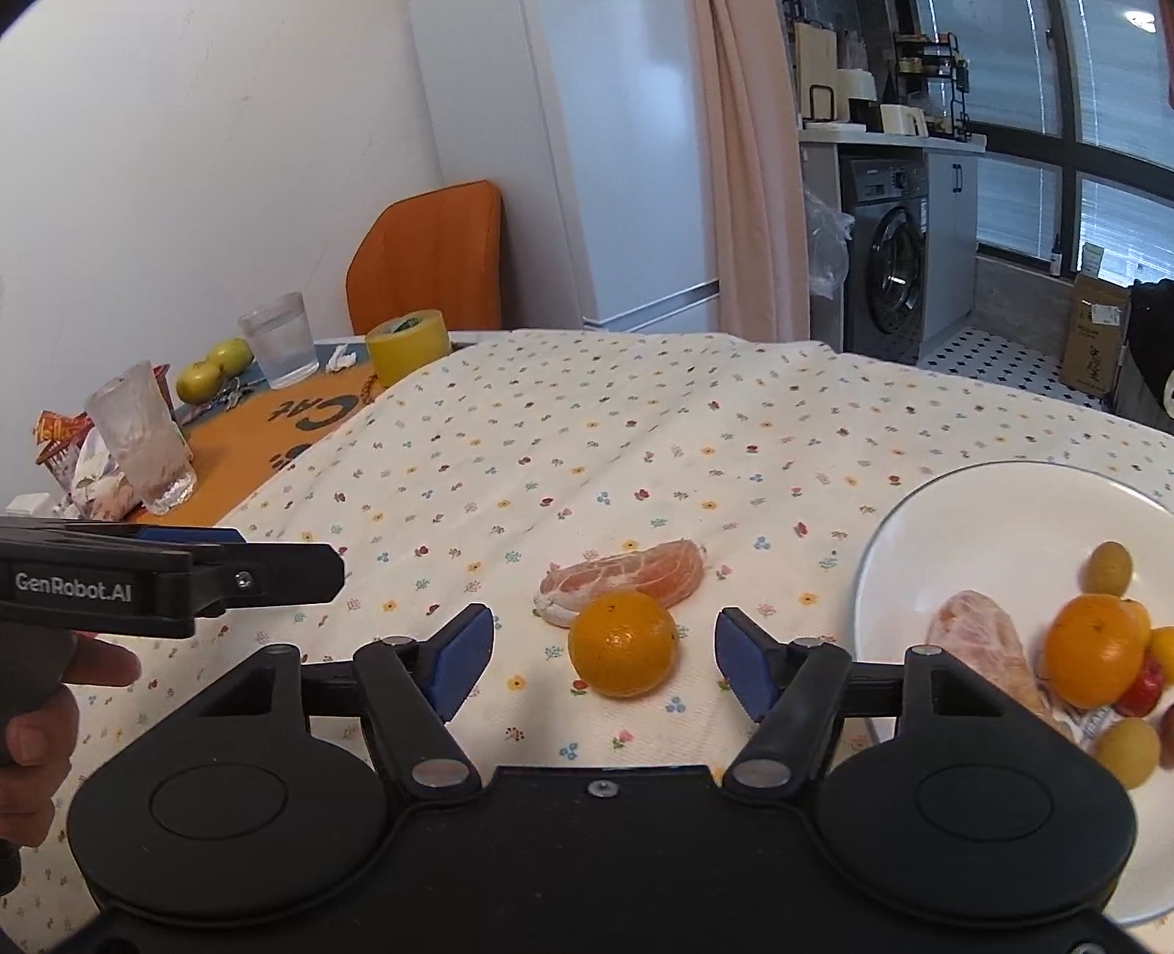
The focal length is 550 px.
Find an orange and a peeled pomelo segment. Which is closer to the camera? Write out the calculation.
Orange: at (621, 643), depth ~ 18.0 cm
Peeled pomelo segment: at (666, 571), depth ~ 21.7 cm
Depths: 18.0 < 21.7
Closer to the camera: orange
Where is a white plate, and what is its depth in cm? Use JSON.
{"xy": [1009, 531], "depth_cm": 19.1}
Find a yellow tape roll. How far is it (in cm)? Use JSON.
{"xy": [409, 343], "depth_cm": 46.3}
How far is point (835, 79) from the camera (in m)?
1.170
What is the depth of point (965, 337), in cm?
200.3
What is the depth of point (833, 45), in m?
1.097
